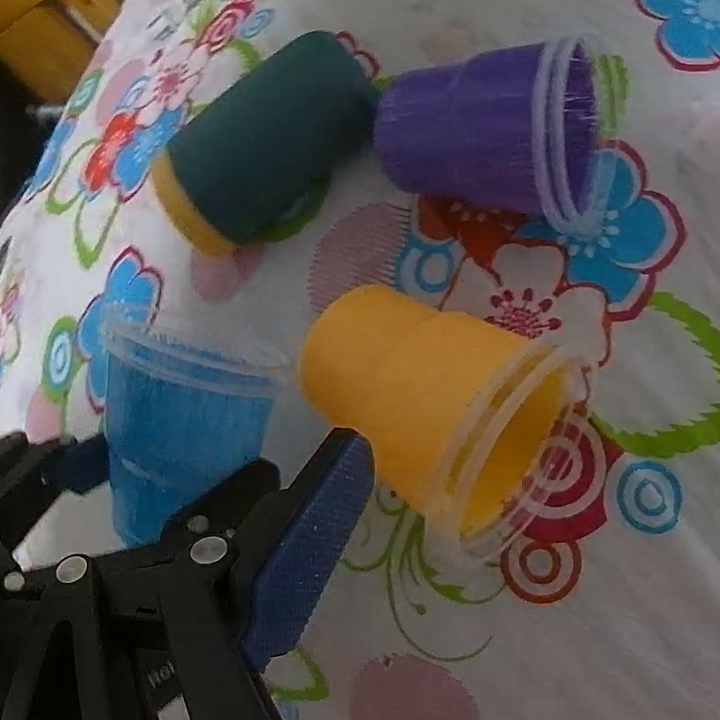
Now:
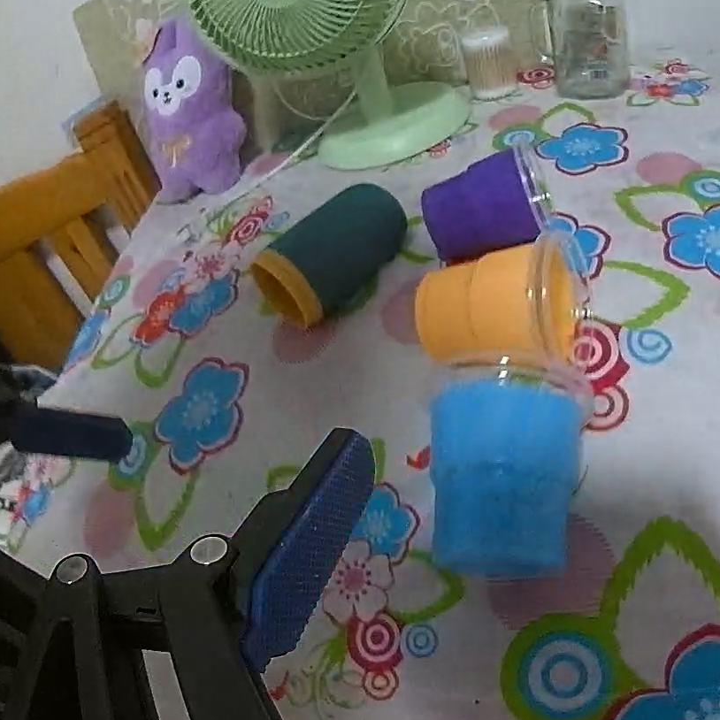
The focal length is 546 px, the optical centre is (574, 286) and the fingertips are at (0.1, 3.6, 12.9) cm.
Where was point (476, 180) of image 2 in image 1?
[465, 107]
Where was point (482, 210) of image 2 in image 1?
[460, 166]
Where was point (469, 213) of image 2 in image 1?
[440, 162]
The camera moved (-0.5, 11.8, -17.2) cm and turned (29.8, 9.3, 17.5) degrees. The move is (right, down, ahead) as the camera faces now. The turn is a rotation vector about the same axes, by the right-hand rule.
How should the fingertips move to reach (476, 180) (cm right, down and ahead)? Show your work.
In image 1: (465, 107)
Lens distortion: small
With the camera's turn undone = (465, 107) rotated by (-29.8, -9.3, -17.5) degrees = (364, 450)
Parallax in y = 450 - 180 = 270 px
Pixels from centre = 450 - 286 = 164 px
Depth = (focal length · move down - pixels from centre · move ahead) / parallax = (546 · 11.8 - 164 · (-17.2)) / 270 = (6442.8 - (-2820.8)) / 270 = 9263.6 / 270 = 34.3 cm
Right of the camera ≈ -6.3 cm
Down from the camera ≈ -6.9 cm
Offset = (right, down, depth) - fingertips = (-6.3, -6.9, 34.3) - (0.1, 3.6, 12.9) = (-6.4, -10.5, 21.4) cm
Between the fingers? no
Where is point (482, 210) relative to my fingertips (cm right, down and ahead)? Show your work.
In image 1: (460, 166)
Lens distortion: small
With the camera's turn undone = (460, 166) rotated by (-29.8, -9.3, -17.5) degrees = (368, 515)
Parallax in y = 515 - 210 = 305 px
Pixels from centre = 515 - 286 = 229 px
Depth = (focal length · move down - pixels from centre · move ahead) / parallax = (546 · 11.8 - 229 · (-17.2)) / 305 = (6442.8 - (-3938.8)) / 305 = 10381.6 / 305 = 34.0 cm
Right of the camera ≈ -5.8 cm
Down from the camera ≈ -4.9 cm
Offset = (right, down, depth) - fingertips = (-5.8, -4.9, 34.0) - (0.1, 3.6, 12.9) = (-5.9, -8.5, 21.1) cm
Between the fingers? no
